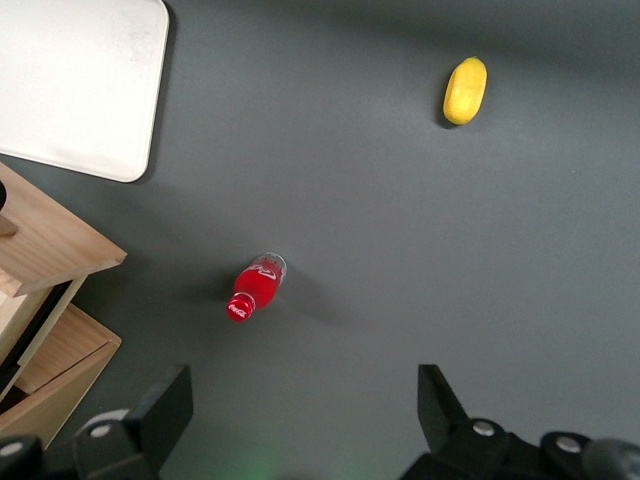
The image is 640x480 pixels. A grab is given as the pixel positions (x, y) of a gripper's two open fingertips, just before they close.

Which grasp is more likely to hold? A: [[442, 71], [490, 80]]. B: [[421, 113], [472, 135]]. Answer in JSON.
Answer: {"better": "A", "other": "slips"}

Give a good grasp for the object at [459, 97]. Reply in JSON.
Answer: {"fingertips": [[438, 87], [484, 98]]}

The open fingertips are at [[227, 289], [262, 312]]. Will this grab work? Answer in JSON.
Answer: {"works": true}

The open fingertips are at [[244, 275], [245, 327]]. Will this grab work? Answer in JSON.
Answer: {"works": true}

